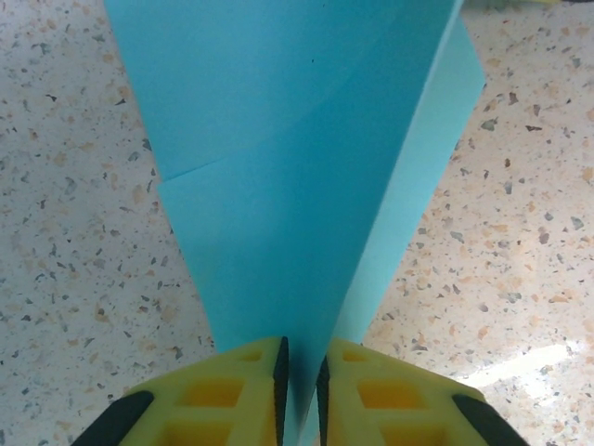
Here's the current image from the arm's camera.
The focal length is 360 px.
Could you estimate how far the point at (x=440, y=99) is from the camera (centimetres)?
10.0 centimetres.

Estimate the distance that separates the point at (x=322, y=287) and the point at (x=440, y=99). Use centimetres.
6.2 centimetres.

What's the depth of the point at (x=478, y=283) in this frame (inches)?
4.0 inches.

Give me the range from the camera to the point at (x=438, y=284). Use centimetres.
10.1 centimetres.

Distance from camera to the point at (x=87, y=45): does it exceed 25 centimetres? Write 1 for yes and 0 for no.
0

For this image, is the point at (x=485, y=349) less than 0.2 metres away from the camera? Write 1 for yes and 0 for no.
1

